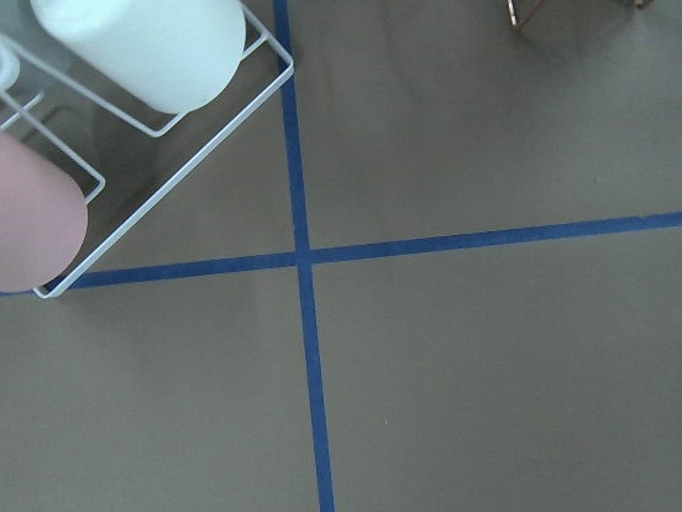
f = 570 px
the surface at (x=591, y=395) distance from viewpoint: 0.395 m
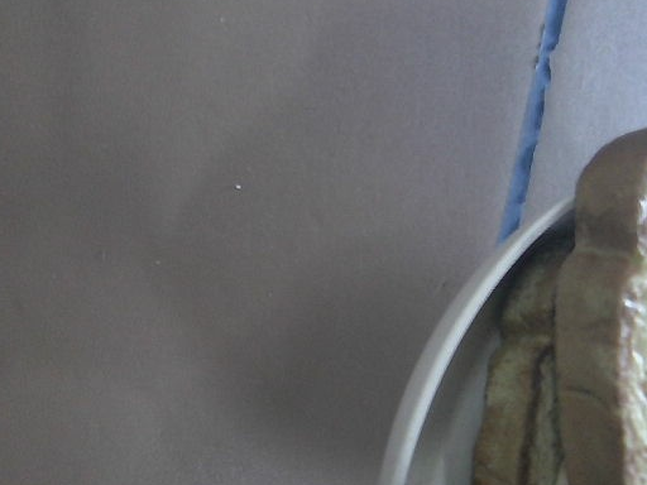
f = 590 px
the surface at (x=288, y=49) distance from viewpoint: 0.200 m
